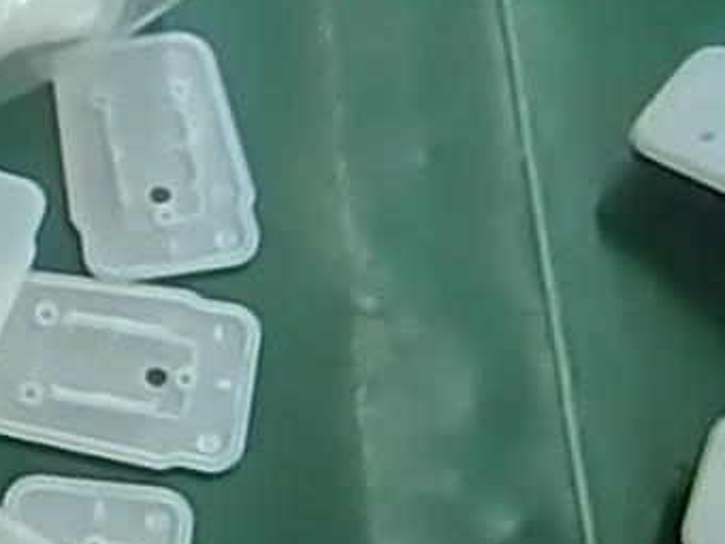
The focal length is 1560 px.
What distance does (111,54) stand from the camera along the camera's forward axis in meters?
0.401

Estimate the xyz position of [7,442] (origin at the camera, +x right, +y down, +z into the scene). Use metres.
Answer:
(-0.082, 0.040, 0.356)

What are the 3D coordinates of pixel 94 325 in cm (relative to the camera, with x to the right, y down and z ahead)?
(-6.4, 1.3, 37.0)

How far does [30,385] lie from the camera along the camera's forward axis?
36.1cm

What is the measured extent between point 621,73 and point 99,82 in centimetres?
14.6

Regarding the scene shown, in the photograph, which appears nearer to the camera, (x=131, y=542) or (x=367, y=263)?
(x=131, y=542)

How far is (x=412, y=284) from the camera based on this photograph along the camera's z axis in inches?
15.39

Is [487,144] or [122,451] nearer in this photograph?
[122,451]

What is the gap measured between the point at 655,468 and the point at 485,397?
1.85 inches

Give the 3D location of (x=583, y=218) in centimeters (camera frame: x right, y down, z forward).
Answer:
(5.7, -1.4, 42.6)

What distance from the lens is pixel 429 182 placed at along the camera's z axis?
405 mm

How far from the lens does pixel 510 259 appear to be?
0.396m

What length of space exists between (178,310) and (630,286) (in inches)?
4.73

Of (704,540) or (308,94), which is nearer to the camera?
(704,540)

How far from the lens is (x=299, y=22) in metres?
0.426

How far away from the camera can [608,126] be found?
0.443 meters

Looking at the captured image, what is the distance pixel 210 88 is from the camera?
40.6 cm

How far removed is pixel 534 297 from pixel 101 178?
0.364 feet

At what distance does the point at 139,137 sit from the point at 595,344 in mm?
127

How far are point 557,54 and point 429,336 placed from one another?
0.109 meters

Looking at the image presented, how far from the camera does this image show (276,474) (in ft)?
1.202
